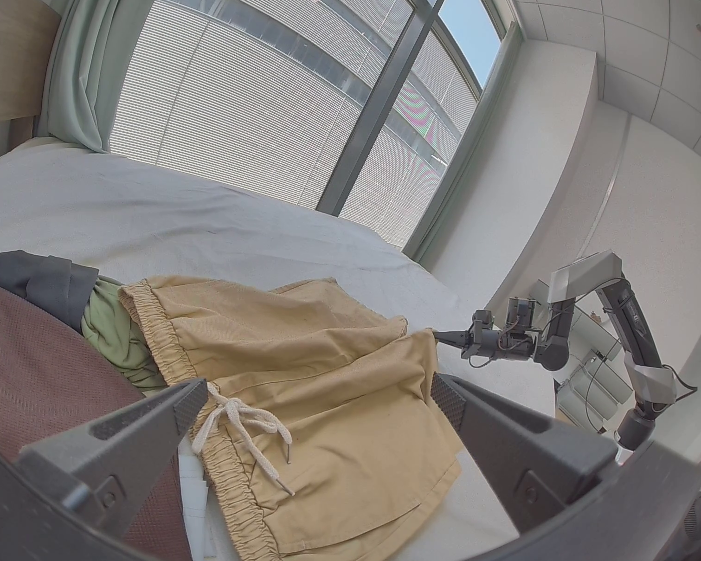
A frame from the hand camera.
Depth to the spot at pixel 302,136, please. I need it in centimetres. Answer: about 119.5 centimetres
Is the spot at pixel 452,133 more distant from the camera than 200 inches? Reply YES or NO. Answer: NO
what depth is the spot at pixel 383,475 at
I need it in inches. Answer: about 9.0 inches
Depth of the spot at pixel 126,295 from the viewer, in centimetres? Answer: about 18.3 centimetres
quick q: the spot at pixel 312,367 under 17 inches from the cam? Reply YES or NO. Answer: YES
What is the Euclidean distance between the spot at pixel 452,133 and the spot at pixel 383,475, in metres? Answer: about 2.418 metres
